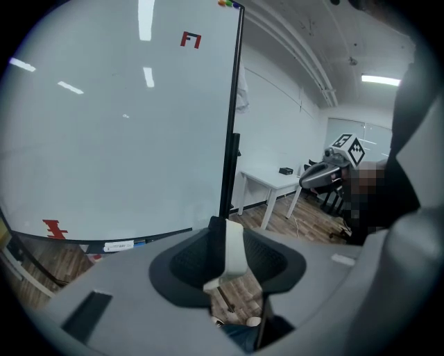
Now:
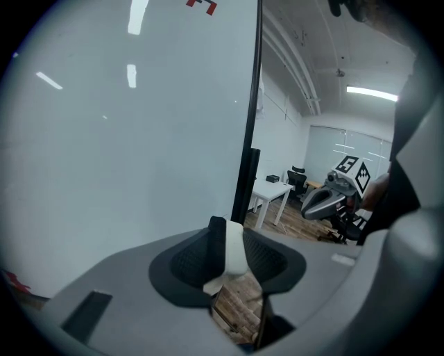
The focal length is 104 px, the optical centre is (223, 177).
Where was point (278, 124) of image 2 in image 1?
[292, 117]
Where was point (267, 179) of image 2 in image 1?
[280, 171]
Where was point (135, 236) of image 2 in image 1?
[162, 179]
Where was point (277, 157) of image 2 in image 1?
[292, 150]
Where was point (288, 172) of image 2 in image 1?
[305, 166]
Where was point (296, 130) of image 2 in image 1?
[313, 122]
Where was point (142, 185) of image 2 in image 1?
[169, 150]
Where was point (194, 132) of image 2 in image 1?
[194, 125]
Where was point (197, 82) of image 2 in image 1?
[194, 100]
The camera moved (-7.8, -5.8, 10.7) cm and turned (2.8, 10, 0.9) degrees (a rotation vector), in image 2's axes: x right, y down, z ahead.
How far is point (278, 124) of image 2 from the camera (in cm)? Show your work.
Same point in image 1: (292, 117)
Lens distortion: too large to triangulate
Depth: about 185.7 cm
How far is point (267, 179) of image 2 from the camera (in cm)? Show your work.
Same point in image 1: (280, 171)
Lens distortion: small
Without the rotation = (280, 171) rotated by (-2.8, -10, -0.9) degrees = (258, 176)
Parallax in x = 258 - 267 = -9 px, too small to triangulate
Depth: about 166.7 cm
